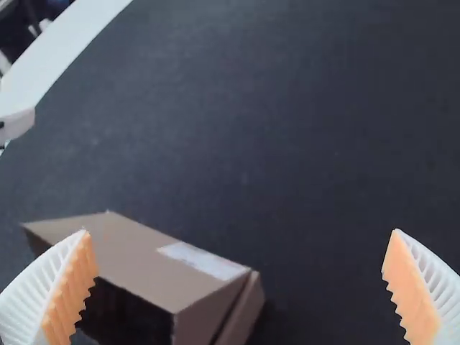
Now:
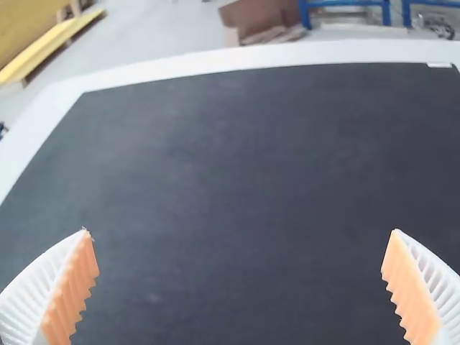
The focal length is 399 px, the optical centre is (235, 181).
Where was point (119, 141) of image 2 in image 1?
[211, 15]
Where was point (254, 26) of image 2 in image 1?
out of view
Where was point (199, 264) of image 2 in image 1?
[291, 153]
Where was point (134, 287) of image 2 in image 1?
[219, 165]
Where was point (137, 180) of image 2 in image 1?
[230, 56]
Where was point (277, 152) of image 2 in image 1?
[376, 58]
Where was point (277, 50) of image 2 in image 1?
out of view
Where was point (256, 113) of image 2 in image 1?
[356, 17]
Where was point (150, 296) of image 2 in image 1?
[235, 178]
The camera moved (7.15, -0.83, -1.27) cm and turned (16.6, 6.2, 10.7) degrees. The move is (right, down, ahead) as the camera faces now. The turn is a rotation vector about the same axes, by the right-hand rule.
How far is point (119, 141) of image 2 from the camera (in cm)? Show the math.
Same point in image 1: (211, 15)
Lens distortion: too large to triangulate
Depth by eye ~ 80.4 cm
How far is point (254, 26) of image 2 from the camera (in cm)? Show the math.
Same point in image 1: out of view, so can't triangulate
Depth by eye ~ 301.3 cm
